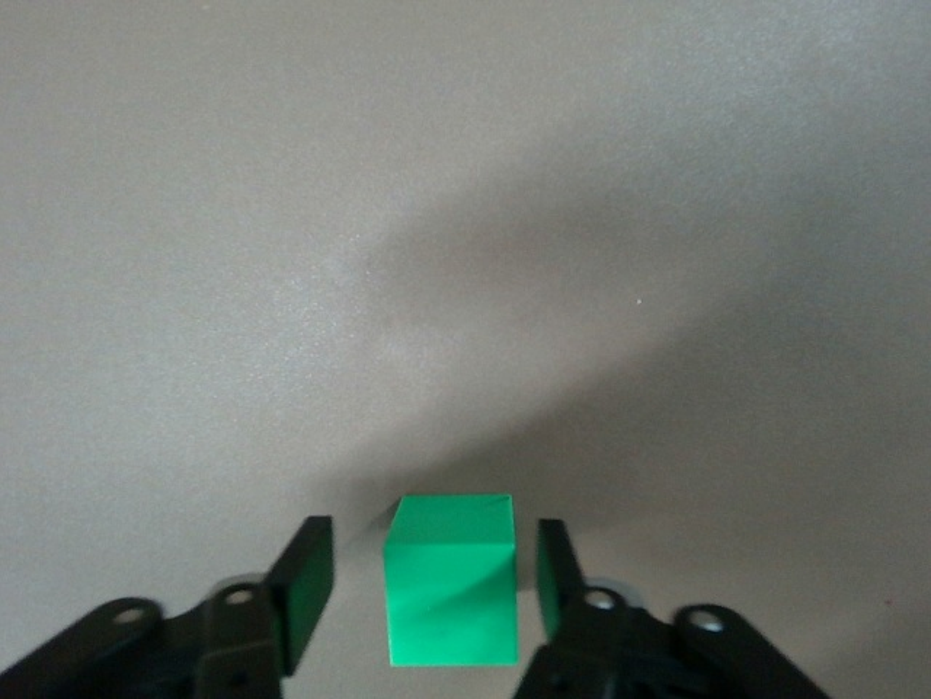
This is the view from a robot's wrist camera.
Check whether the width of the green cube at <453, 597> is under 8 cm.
Yes
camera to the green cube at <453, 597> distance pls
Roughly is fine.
Approx. 6 in
